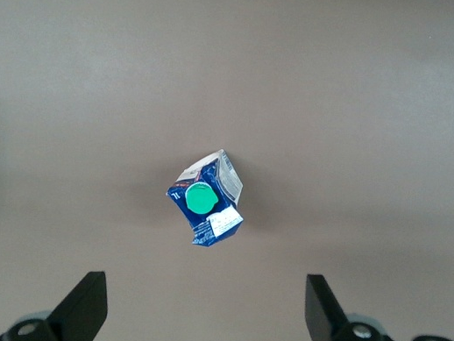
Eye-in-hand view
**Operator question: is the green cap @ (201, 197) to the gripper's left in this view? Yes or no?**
yes

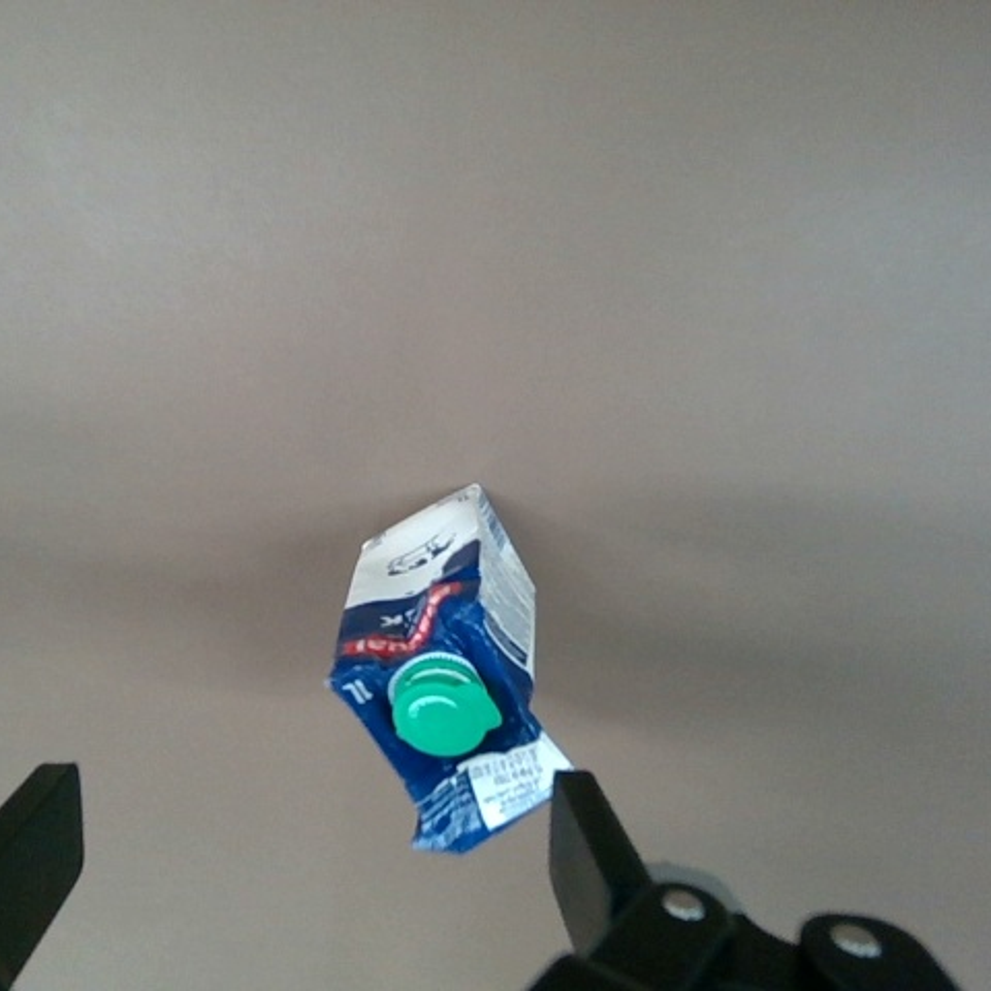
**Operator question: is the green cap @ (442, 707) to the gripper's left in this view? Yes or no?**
no

